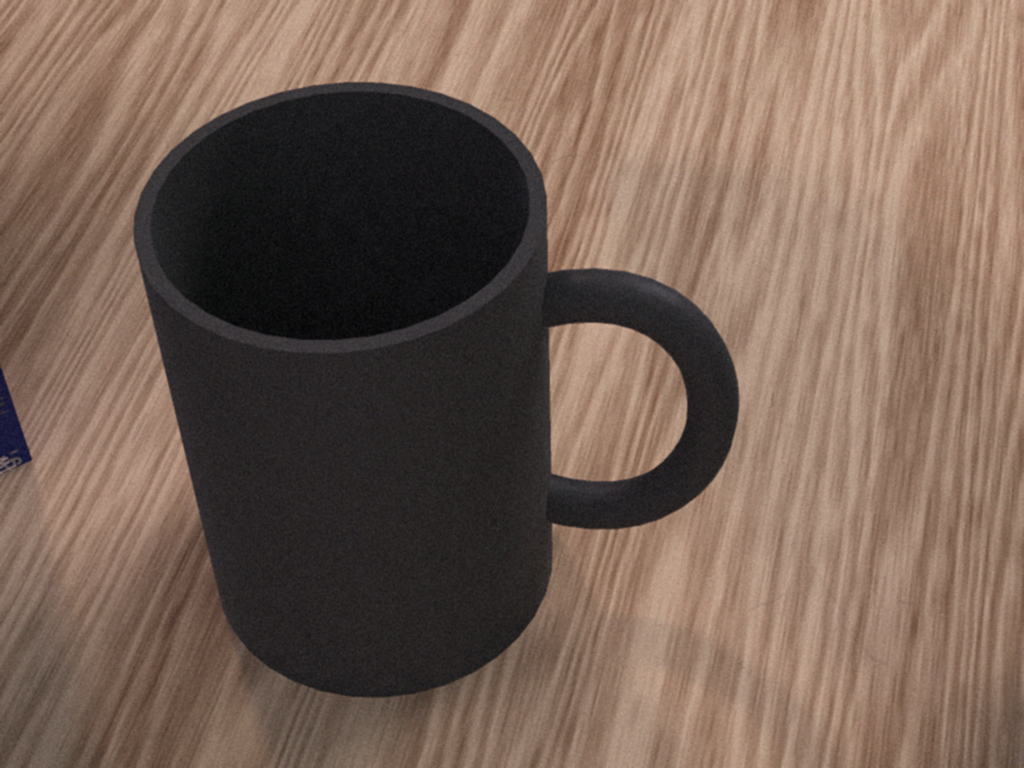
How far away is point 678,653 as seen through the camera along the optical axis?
368 mm

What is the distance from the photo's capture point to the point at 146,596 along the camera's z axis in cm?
38.2

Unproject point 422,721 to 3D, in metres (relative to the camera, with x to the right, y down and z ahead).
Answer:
(-0.018, 0.068, 0.358)

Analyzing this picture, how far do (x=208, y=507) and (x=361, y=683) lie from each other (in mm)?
49

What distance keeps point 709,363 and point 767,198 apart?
0.498 feet

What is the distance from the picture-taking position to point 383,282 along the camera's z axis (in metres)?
0.375

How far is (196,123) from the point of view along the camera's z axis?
49.6cm

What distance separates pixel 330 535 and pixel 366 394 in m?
0.038

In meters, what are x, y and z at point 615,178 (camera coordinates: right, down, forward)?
(0.028, -0.055, 0.474)

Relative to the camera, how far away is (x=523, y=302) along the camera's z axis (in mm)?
308

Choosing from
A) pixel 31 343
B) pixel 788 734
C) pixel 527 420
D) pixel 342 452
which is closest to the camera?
pixel 342 452

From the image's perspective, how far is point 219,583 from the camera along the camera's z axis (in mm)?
367

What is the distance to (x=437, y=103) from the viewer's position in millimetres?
336

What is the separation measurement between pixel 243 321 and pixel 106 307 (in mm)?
92

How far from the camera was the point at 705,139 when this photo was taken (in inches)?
19.08

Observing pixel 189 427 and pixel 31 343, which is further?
pixel 31 343

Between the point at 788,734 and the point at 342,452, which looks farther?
the point at 788,734

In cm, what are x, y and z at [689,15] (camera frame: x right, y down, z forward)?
(5.3, -10.9, 52.5)

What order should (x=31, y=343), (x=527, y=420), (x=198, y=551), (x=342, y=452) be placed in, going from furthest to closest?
1. (x=31, y=343)
2. (x=198, y=551)
3. (x=527, y=420)
4. (x=342, y=452)

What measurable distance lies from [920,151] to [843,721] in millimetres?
185

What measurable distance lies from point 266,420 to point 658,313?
7.2 cm

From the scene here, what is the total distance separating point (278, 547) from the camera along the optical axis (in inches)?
13.07

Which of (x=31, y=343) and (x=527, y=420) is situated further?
(x=31, y=343)
